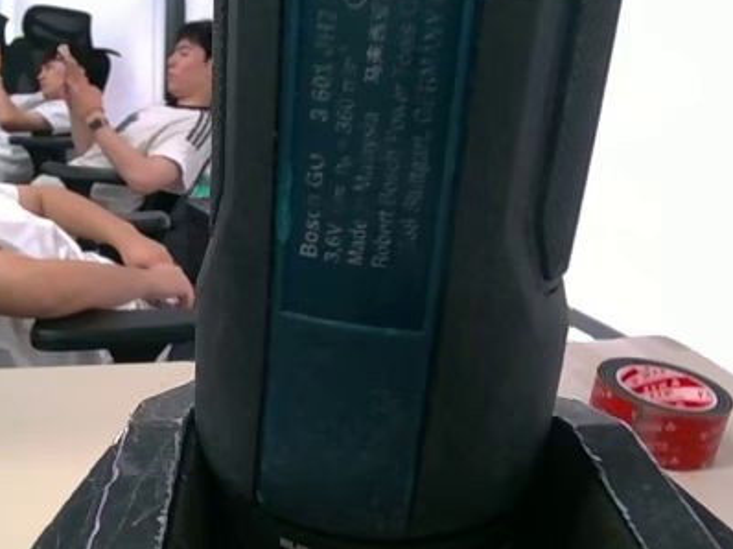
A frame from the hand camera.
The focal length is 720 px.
Prompt: What is the direct line distance between the spot at pixel (457, 144) and the spot at pixel (481, 426) in centimeters? Return JSON.
Response: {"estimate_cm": 2.4}

Prompt: Tell me: the spot at pixel (593, 540) or the spot at pixel (67, 262), which is nearer the camera? Return JSON.
Response: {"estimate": "spot at pixel (593, 540)"}

Prompt: Please determine how far apart the spot at pixel (67, 262) and the spot at pixel (321, 104) are. Report lengths in centimeters. Return JSON.
Response: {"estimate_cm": 104.0}

